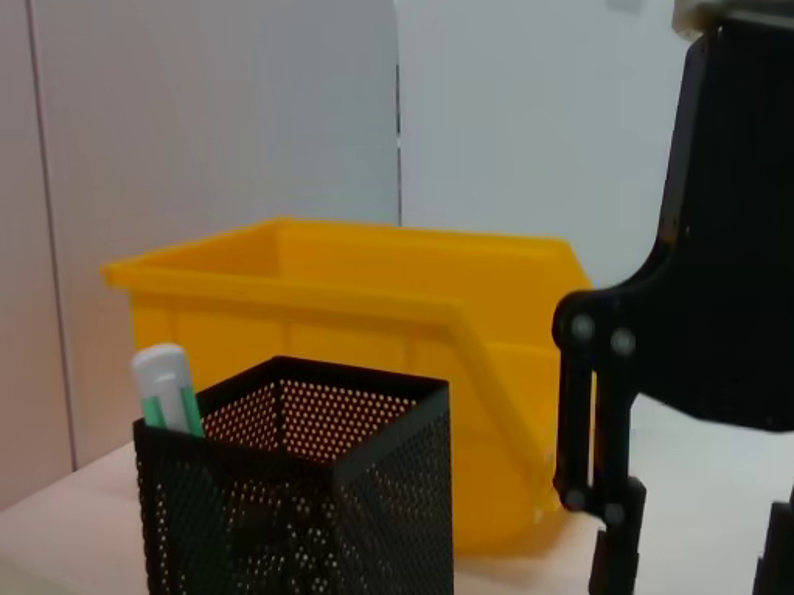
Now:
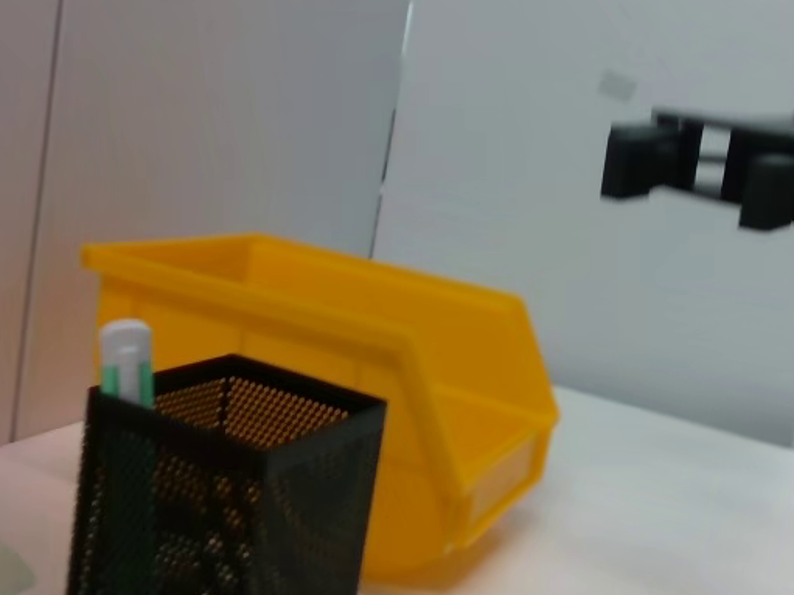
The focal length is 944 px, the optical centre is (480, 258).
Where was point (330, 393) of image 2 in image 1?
[387, 381]
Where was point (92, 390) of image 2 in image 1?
[137, 424]
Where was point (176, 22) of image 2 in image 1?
[156, 14]
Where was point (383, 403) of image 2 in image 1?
[444, 383]
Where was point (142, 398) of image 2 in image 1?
[190, 425]
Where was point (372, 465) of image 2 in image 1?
[445, 449]
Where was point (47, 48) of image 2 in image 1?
[27, 66]
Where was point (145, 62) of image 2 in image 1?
[132, 62]
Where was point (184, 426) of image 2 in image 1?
[239, 448]
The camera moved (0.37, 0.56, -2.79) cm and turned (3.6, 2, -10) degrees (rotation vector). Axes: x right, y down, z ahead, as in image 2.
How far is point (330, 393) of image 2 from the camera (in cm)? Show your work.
Same point in image 1: (387, 381)
Lens distortion: small
Without the rotation = (387, 381) rotated by (-3.6, -2, 10) degrees = (327, 421)
Parallax in y = 421 − 393 = 28 px
Pixels from centre = 421 − 258 = 163 px
Depth = (focal length × move down − pixels from centre × move ahead) ÷ parallax = (944 × 0.56 − 163 × (-2.79)) ÷ 28 = (528.64 − (-454.77)) ÷ 28 = 983.41 ÷ 28 = 35.1 cm
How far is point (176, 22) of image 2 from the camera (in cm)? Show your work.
Same point in image 1: (156, 14)
Lens distortion: small
Without the rotation = (156, 14) rotated by (-3.6, -2, 10) degrees = (167, 19)
Parallax in x = 167 − 176 = -9 px, too small to triangulate
Estimated depth ≈ 57.3 cm
